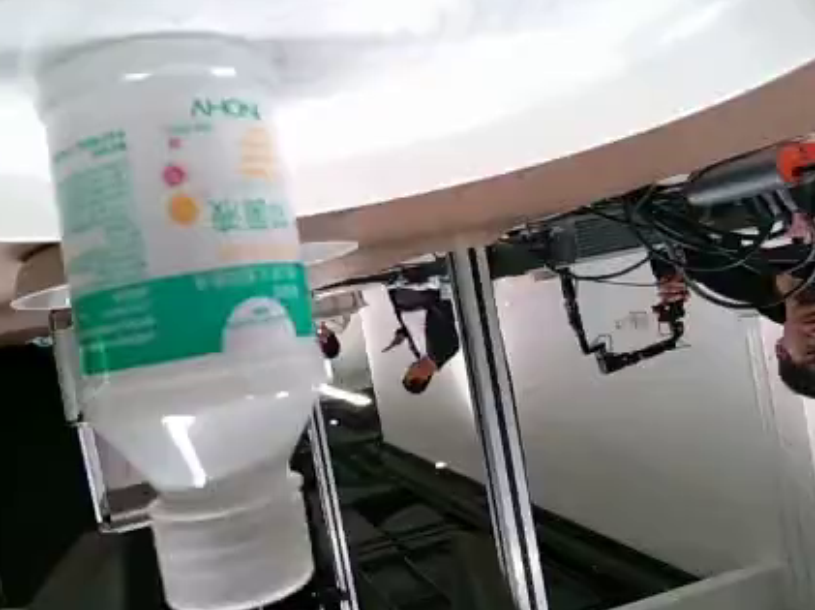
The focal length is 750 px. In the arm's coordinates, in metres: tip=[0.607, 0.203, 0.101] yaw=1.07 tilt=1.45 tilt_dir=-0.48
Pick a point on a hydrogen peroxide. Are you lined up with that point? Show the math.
Hydrogen peroxide: at (182, 328)
Where the gripper would land if lowered straight down: (290, 560)
Error right in the image: about -0.006 m
Error up in the image: about 0.026 m
Image right, in the arm's axes = (cos(yaw), sin(yaw)) = (cos(1.07), sin(1.07)) = (0.480, 0.877)
Image up, in the arm's axes = (-sin(yaw), cos(yaw)) = (-0.877, 0.480)
Move = error right * image right + error up * image up = -0.006 * (0.480, 0.877) + 0.026 * (-0.877, 0.480) = (-0.026, 0.007) m
Target = tip + move = (0.607, 0.203) + (-0.026, 0.007) = (0.581, 0.210) m
Distance to move = sqrt((-0.026)^2 + 0.007^2) = 0.027 m
Lined up (within 0.02 m)? 0.027 >= 0.02, so no
